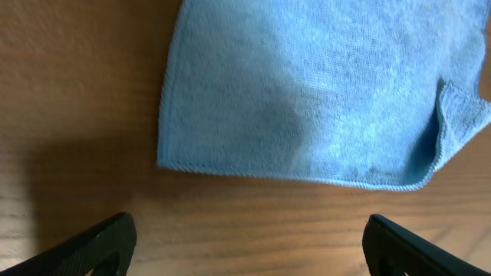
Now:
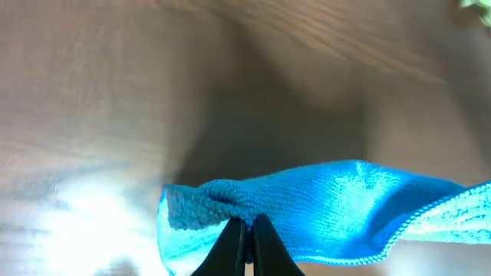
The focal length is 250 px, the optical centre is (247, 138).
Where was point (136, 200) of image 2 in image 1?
out of view
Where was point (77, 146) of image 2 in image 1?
out of view
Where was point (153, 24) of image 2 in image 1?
out of view
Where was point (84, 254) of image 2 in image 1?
out of view
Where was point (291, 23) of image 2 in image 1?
out of view
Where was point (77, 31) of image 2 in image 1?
out of view
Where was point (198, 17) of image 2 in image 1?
out of view
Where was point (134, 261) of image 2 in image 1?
out of view
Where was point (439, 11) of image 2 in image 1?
out of view
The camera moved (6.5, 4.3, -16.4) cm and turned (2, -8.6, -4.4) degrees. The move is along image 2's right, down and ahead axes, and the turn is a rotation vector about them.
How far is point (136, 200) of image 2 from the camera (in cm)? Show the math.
In image 1: out of view, so can't triangulate
Estimated depth ≈ 27.4 cm
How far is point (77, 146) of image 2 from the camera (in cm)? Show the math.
In image 1: out of view, so can't triangulate
Estimated depth ≈ 25.7 cm
